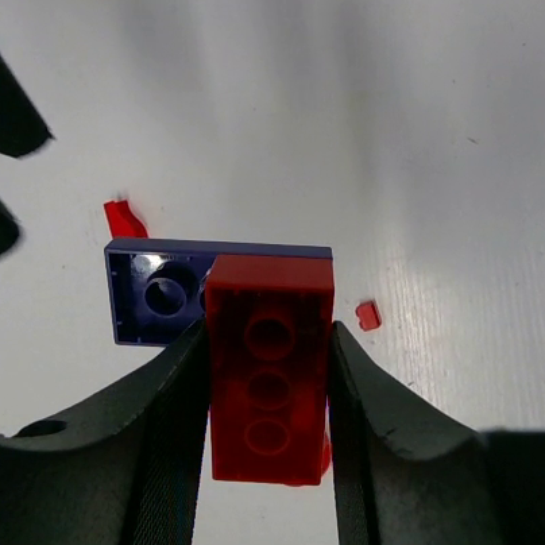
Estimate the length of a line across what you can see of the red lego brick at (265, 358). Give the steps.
Real size ≈ 6.5 cm
Edges: (261, 482), (270, 257)
Size in pixels = √((270 − 261)² + (482 − 257)²) = 225 px
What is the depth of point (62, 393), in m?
0.432
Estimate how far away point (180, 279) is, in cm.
15.1
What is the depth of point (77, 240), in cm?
40.4
